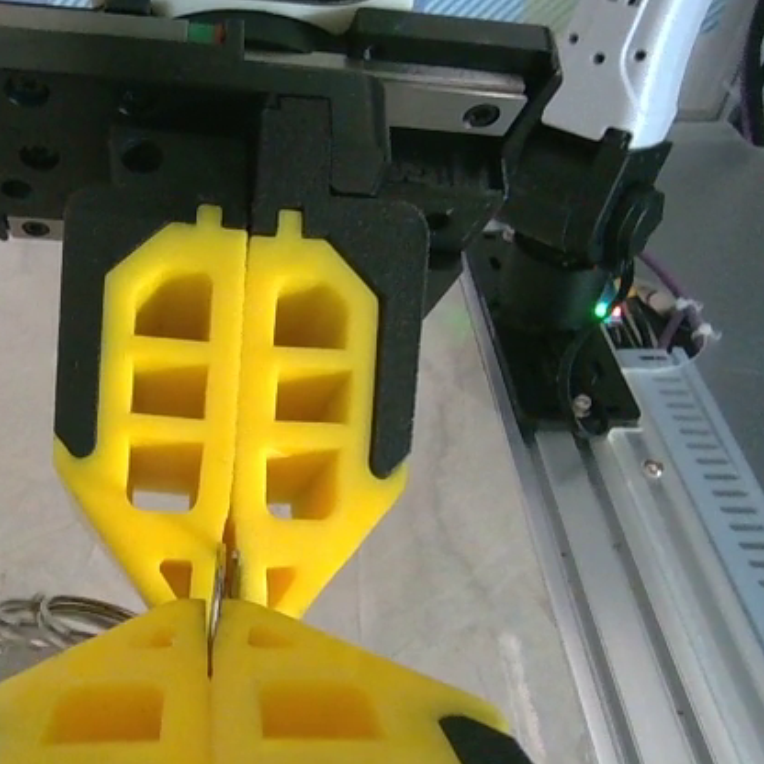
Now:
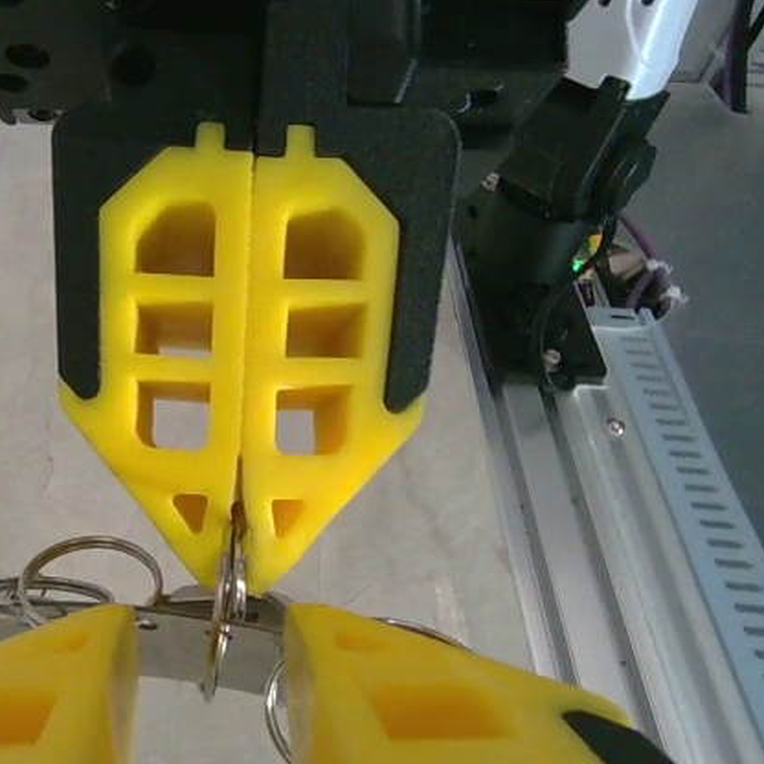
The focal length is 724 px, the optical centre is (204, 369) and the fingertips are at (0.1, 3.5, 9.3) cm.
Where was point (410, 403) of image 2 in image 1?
[394, 467]
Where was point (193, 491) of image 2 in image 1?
[181, 556]
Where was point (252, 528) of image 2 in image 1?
[242, 594]
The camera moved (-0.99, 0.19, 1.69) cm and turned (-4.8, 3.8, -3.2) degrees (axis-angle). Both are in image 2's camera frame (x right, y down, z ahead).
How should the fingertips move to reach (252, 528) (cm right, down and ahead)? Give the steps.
Match in image 1: (242, 594)
Lens distortion: small
Corrected for the turn = (242, 594) rotated by (4.8, -3.8, 3.2) degrees = (183, 529)
Disparity in x = 183 − 252 = -69 px
Pixels from centre = 183 − 204 = -21 px
Depth = (focal length × move right − pixels from centre × move ahead) / disparity = (724 × (-0.99) − (-21) × 1.69) / (-69) = (-716.76 − (-35.49)) / (-69) = -681.27 / (-69) = 9.9 cm
Right of the camera = (x − centre x) × depth / focal length = (252 − 204) × 9.9 / 724 = 0.7 cm
Down from the camera = (y − centre y) × depth / focal length = (528 − 369) × 9.9 / 724 = 2.2 cm
Offset = (right, down, depth) − fingertips = (0.7, 2.2, 9.9) − (0.1, 3.5, 9.3) = (0.6, -1.3, 0.6) cm
Between the fingers? maybe
